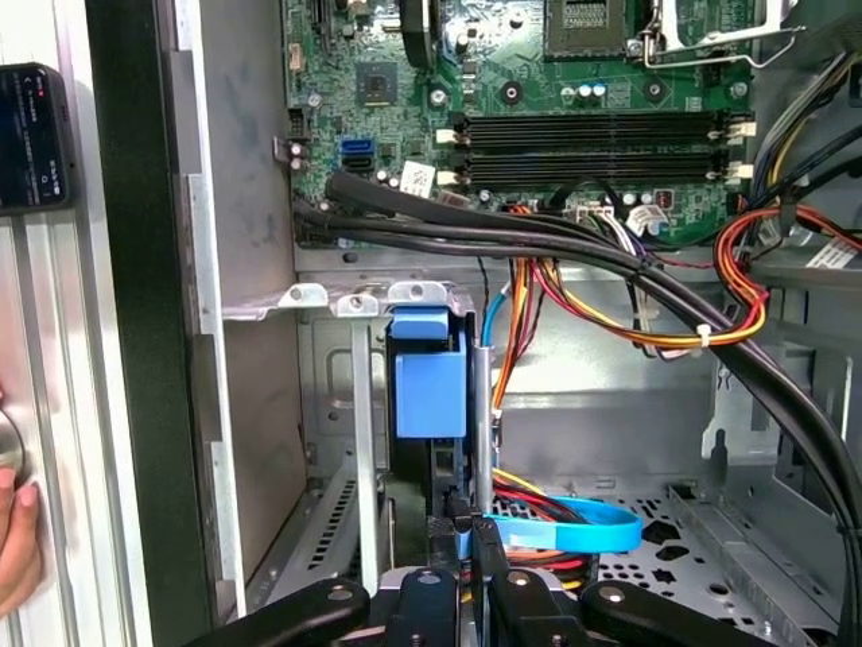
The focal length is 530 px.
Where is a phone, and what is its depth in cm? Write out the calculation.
Location: (37, 167)
Endpoints: (37, 64), (37, 210)
Size in the image = 210 - 64 = 146 px
Real size ≈ 8.1 cm
Depth = focal length · real size / size in the image = 530 · 8.1 / 146 = 29.4 cm
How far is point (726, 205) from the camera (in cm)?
28.5
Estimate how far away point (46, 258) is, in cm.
32.2
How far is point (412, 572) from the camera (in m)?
0.116
